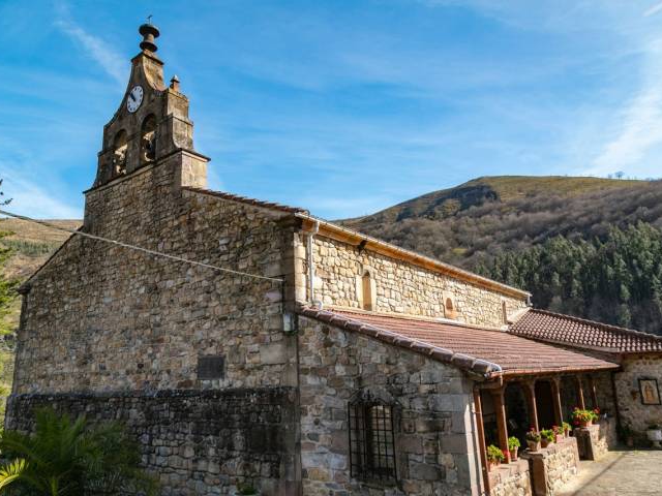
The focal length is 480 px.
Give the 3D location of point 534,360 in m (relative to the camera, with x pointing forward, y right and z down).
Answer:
(10.63, 4.52, 2.50)

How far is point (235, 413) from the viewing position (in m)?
8.94

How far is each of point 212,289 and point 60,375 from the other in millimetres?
6382

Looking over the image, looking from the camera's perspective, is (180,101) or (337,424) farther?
(180,101)

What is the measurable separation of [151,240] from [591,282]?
44.3 meters

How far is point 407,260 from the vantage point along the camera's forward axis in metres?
12.4

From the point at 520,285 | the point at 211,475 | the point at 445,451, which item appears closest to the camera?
the point at 445,451

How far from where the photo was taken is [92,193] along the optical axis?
537 inches

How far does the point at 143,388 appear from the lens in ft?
35.5

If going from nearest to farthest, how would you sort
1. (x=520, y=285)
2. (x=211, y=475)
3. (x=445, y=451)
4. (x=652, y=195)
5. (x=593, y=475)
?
(x=445, y=451), (x=211, y=475), (x=593, y=475), (x=520, y=285), (x=652, y=195)

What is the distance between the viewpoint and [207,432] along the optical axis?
925 centimetres

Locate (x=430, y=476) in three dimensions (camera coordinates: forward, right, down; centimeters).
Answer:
(684, 143, 329)

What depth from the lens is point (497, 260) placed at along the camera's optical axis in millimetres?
52538

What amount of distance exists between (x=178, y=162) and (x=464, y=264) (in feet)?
188

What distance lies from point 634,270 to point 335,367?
44.4 meters

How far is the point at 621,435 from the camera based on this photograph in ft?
50.2

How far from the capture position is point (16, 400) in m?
14.0

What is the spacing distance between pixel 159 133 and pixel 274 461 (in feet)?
26.8

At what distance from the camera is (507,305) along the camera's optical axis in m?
19.7

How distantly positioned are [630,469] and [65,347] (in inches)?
585

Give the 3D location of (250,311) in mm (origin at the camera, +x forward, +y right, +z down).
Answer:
(9260, -1561, 1240)

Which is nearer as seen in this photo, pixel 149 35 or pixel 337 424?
pixel 337 424

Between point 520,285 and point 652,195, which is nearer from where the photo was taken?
point 520,285
